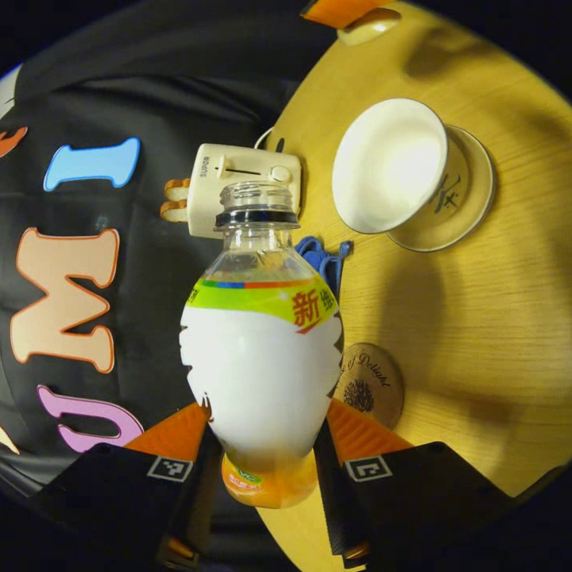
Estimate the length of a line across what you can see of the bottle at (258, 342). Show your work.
Real size ≈ 5.8 cm
Edge pixels: (180, 335), (341, 351)
Size in pixels = sqrt((341 - 180)^2 + (351 - 335)^2) = 162 px
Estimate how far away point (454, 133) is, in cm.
10.6
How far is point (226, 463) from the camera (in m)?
0.096
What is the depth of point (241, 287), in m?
0.083
